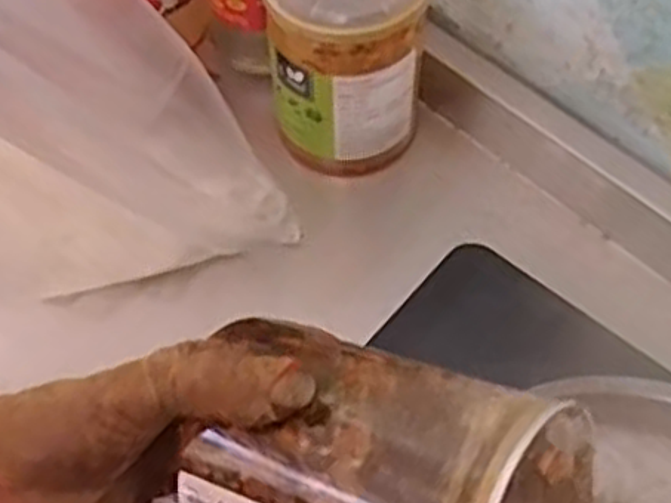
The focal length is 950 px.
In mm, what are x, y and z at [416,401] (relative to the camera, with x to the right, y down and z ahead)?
(24, 44, 277)

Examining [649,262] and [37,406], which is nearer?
[37,406]

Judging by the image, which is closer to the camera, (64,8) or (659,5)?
(64,8)

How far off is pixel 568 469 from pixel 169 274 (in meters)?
0.28

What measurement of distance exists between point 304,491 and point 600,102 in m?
0.31

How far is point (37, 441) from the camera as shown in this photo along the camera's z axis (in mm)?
293

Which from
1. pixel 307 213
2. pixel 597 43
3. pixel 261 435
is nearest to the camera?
pixel 261 435

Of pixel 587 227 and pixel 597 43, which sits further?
pixel 587 227

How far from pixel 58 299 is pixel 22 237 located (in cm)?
6.1

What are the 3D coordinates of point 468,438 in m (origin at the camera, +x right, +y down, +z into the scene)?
(0.037, 0.051, 0.261)

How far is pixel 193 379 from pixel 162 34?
7.16 inches

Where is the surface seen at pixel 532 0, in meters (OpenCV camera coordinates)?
(0.103, -0.131, 0.495)

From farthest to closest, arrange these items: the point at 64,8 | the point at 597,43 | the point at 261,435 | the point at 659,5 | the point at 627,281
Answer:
1. the point at 627,281
2. the point at 597,43
3. the point at 659,5
4. the point at 64,8
5. the point at 261,435

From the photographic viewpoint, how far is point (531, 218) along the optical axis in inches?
21.87

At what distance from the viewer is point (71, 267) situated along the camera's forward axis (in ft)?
1.59

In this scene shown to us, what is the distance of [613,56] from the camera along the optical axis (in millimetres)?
477

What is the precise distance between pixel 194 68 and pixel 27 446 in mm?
206

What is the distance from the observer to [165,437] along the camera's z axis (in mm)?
310

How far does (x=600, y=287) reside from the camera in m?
0.54

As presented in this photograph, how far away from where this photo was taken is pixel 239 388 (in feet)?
0.94

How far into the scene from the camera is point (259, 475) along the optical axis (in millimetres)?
283

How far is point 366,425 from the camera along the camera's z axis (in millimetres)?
276

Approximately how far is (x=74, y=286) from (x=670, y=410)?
0.980 ft
